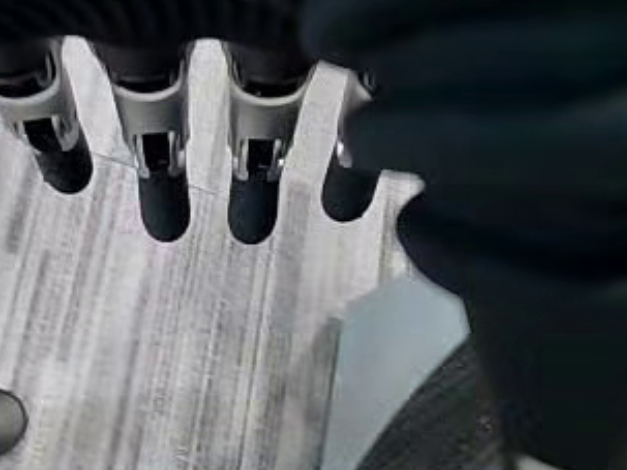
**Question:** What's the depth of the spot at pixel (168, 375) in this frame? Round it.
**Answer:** 59 cm.

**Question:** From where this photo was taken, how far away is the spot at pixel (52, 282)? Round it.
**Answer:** 58 cm.

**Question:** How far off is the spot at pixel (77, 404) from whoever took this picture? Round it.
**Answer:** 55 cm.

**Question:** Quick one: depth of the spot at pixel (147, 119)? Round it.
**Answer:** 15 cm.

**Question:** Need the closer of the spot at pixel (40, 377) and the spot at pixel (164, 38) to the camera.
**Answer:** The spot at pixel (164, 38).

